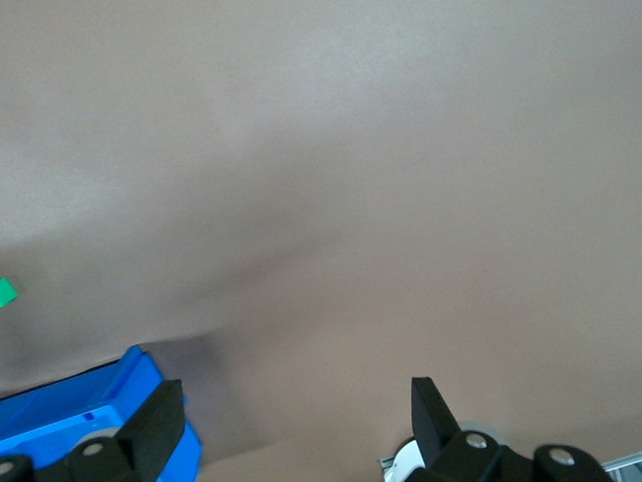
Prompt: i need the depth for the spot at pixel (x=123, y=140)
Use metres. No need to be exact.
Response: approximately 0.54 metres

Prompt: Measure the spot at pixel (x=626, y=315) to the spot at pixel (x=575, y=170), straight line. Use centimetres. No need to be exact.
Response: approximately 29 centimetres

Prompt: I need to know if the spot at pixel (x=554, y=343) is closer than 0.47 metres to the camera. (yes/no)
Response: no

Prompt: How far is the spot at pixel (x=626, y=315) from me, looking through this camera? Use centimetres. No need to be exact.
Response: approximately 66 centimetres

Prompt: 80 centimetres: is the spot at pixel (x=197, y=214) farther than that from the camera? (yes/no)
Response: no

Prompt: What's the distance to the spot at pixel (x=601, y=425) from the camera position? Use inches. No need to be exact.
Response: approximately 29 inches

